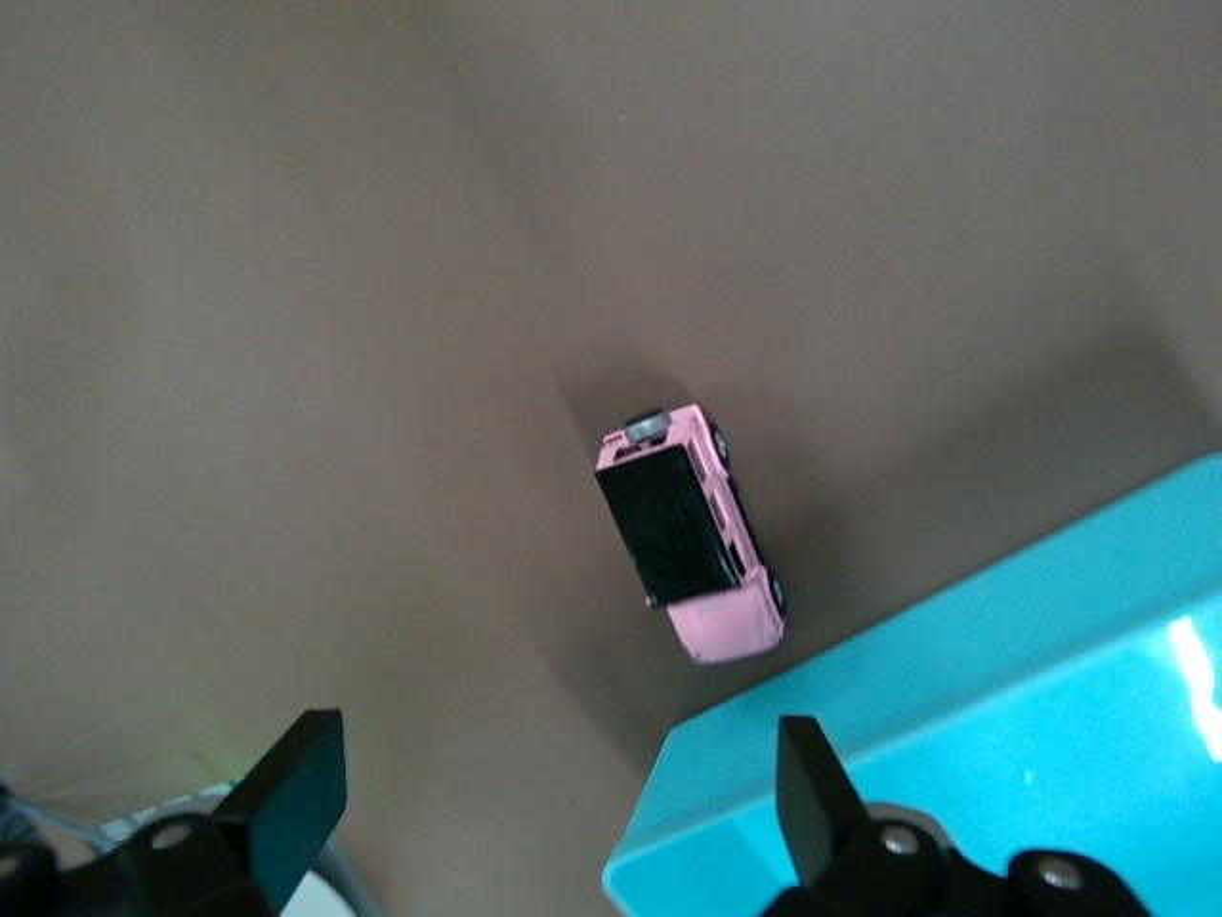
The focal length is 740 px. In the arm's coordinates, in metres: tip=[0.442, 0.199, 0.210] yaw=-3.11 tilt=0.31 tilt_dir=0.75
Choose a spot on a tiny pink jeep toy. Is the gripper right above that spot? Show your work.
Tiny pink jeep toy: at (663, 467)
Spot straight below the gripper: (678, 482)
Offset right in the image ≈ -0.007 m
Offset up in the image ≈ 0.006 m
Image right, in the arm's axes = (cos(yaw), sin(yaw)) = (cos(-3.11), sin(-3.11)) = (-1.000, -0.032)
Image up, in the arm's axes = (-sin(yaw), cos(yaw)) = (0.032, -1.000)
Move = offset right × image right + offset up × image up = -0.007 × (-1.000, -0.032) + 0.006 × (0.032, -1.000) = (0.007, -0.006) m
Goal = tip + move = (0.442, 0.199) + (0.007, -0.006) = (0.449, 0.193) m
Length of the move = √(0.007² + (-0.006)²) = 0.009 m
Lined up (within 0.02 m)? 0.009 < 0.02, so yes
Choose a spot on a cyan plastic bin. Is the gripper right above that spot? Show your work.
Cyan plastic bin: at (1089, 736)
Spot straight below the gripper: (678, 482)
Offset right in the image ≈ 0.196 m
Offset up in the image ≈ -0.130 m
Image right, in the arm's axes = (cos(yaw), sin(yaw)) = (cos(-3.11), sin(-3.11)) = (-1.000, -0.032)
Image up, in the arm's axes = (-sin(yaw), cos(yaw)) = (0.032, -1.000)
Move = offset right × image right + offset up × image up = 0.196 × (-1.000, -0.032) + (-0.130) × (0.032, -1.000) = (-0.200, 0.124) m
Goal = tip + move = (0.442, 0.199) + (-0.200, 0.124) = (0.242, 0.323) m
Length of the move = √((-0.200)² + 0.124²) = 0.235 m
Lined up (within 0.02 m)? 0.235 ≥ 0.02, so no
